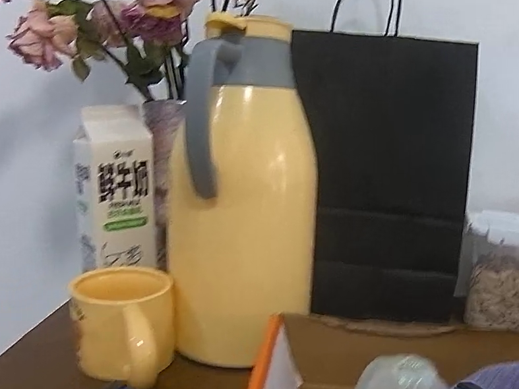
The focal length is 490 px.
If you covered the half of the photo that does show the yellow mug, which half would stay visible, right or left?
Right.

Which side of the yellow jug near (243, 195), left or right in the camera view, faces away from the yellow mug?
Right.

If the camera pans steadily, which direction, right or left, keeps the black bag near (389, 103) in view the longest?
Right.

